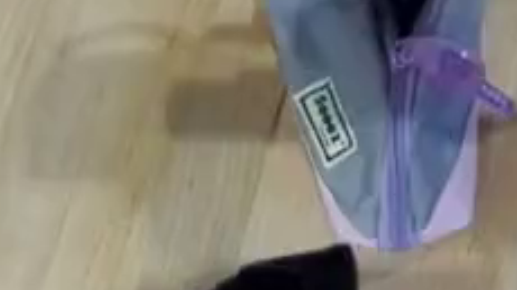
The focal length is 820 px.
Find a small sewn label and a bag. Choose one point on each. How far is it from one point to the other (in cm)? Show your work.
Small sewn label: at (318, 100), depth ~ 37.5 cm
Bag: at (392, 91), depth ~ 34.7 cm
Gap across the image ~ 3.3 cm
Depth gap = 37.5 - 34.7 = 2.8 cm
Distance = sqrt(gap across the image**2 + depth gap**2) = sqrt(3.3**2 + 2.8**2) = 4.3 cm
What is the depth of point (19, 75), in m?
0.435
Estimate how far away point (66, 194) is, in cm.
42.3
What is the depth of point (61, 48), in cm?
43.8
